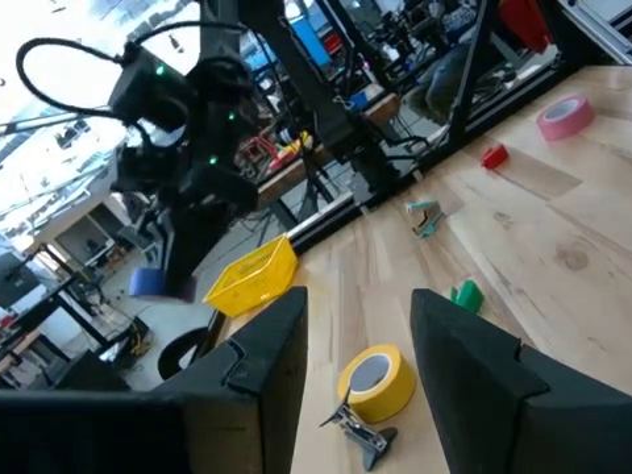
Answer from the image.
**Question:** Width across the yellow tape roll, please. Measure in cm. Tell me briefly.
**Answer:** It's about 5.5 cm across.

